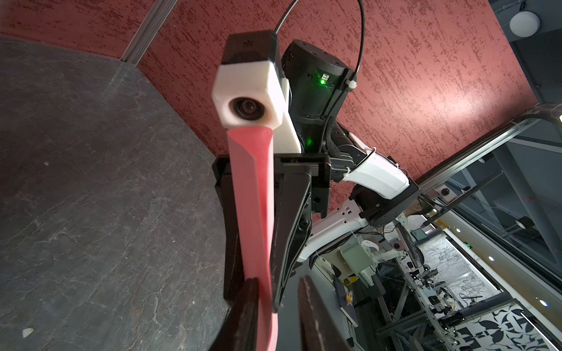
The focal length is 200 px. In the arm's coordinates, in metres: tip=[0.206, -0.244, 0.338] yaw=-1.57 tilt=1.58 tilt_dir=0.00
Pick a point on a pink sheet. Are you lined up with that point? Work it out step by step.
Pink sheet: pixel (252, 197)
Where the gripper would land if lowered straight down: (270, 291)
Gap right in the picture ≈ -0.036 m
Gap up in the picture ≈ 0.016 m
Picture right, in the arm's axes = (cos(yaw), sin(yaw)) = (cos(-1.57), sin(-1.57)) = (0.001, -1.000)
Picture up, in the arm's axes = (-sin(yaw), cos(yaw)) = (1.000, 0.001)
Move = gap right × picture right + gap up × picture up = -0.036 × (0.001, -1.000) + 0.016 × (1.000, 0.001) = (0.016, 0.036) m
New position = tip + move = (0.206, -0.244) + (0.016, 0.036) = (0.222, -0.208) m
Distance to move = √(0.016² + 0.036²) = 0.039 m
Lined up (within 0.02 m)? 0.039 ≥ 0.02, so no
